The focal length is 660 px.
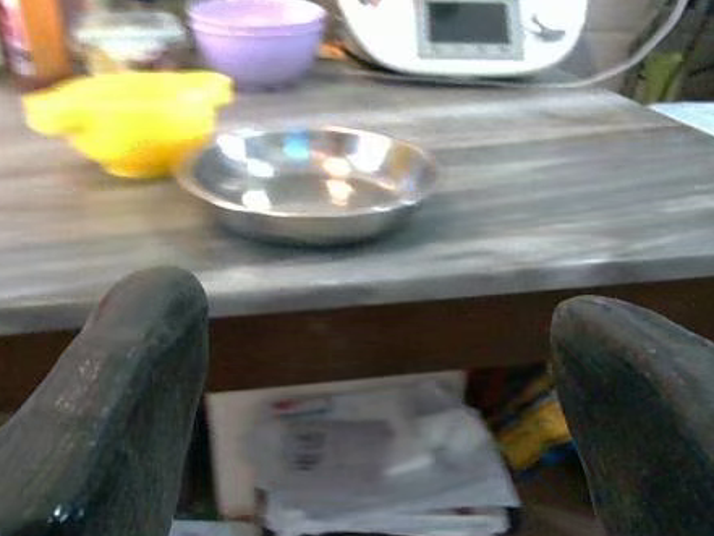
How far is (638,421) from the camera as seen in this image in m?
0.079

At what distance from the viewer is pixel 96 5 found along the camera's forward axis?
0.838 meters

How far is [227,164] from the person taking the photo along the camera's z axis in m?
0.428

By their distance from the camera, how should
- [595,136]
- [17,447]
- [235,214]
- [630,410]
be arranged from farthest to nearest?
[595,136] → [235,214] → [630,410] → [17,447]

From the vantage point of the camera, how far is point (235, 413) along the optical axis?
3.051 ft

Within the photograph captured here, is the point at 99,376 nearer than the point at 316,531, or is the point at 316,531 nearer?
the point at 99,376

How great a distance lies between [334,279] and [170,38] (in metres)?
0.424

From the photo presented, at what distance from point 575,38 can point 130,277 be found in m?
0.746

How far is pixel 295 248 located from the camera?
0.371m

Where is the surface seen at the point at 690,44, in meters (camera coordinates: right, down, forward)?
(0.452, -0.303, 0.901)

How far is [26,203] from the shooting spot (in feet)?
1.366

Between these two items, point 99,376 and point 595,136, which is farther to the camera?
point 595,136

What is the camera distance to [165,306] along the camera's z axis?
86 mm

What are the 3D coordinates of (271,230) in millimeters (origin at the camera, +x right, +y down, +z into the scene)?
(-48, -21, 362)

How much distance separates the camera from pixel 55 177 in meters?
0.455

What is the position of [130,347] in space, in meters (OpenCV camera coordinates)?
(-0.026, 0.009, 0.074)

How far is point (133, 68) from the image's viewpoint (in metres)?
0.652

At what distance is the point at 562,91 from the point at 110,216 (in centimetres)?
53.1

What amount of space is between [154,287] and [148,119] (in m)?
0.362

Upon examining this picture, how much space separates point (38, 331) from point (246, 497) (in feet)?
2.381

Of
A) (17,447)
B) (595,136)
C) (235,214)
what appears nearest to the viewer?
(17,447)

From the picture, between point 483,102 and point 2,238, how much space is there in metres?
0.481
